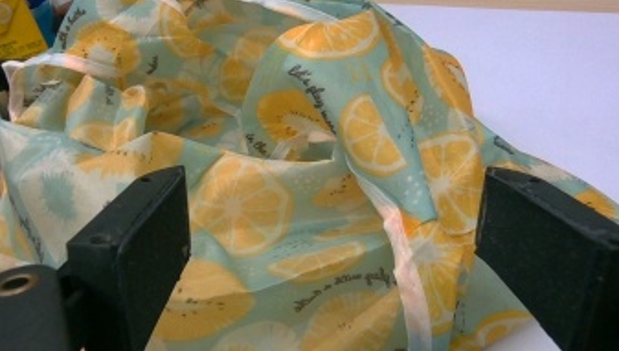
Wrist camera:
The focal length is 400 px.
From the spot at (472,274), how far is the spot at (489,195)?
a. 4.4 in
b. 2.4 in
b
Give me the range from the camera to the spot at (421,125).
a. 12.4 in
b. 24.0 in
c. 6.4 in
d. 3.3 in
c
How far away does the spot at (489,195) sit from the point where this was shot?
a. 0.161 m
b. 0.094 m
b
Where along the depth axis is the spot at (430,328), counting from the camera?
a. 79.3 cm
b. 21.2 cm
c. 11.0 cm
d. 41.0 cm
c
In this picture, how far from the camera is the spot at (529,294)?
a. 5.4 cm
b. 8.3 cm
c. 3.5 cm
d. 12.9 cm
b
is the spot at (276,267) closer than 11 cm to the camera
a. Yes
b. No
b
